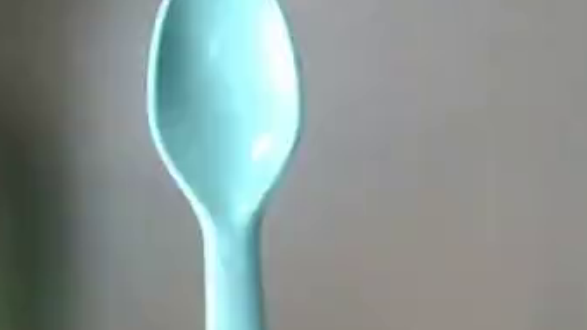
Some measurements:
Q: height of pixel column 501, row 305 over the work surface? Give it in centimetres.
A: 0 centimeters
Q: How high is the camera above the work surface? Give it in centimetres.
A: 30 centimeters
